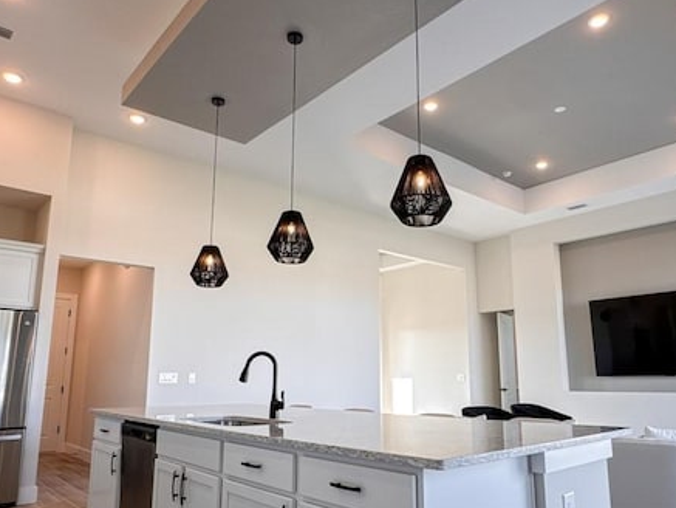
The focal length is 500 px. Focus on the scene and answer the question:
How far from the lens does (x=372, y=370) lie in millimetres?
6928

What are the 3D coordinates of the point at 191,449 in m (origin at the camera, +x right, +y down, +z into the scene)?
(-0.73, 0.98, 2.47)

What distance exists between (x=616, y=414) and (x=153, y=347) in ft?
19.4

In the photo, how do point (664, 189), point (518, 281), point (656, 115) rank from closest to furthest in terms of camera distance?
point (656, 115) < point (664, 189) < point (518, 281)

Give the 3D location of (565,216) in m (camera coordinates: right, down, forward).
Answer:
(3.38, -0.55, 7.30)

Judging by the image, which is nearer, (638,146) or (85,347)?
(638,146)

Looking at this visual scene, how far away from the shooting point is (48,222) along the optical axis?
4.83 m

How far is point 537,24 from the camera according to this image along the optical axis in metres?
3.44

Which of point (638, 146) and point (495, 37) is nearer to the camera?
point (495, 37)

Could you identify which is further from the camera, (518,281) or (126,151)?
(518,281)

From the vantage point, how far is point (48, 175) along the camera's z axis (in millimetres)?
4902

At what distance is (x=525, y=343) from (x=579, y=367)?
85 cm

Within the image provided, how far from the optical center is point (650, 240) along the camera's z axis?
22.3 ft

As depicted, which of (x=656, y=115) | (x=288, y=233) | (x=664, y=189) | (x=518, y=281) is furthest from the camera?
(x=518, y=281)

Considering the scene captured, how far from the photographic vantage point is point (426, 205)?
2.45m

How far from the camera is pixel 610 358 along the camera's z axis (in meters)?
6.82

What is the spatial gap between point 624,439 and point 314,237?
14.2 feet

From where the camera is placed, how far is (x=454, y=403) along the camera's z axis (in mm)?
8473

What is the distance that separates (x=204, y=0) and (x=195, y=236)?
3213 mm

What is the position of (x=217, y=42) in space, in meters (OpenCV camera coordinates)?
(-0.73, -1.28, 3.21)

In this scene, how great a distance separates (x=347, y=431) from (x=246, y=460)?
1.44 feet

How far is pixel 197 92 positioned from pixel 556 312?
5906 millimetres

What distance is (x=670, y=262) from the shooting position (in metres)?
6.56
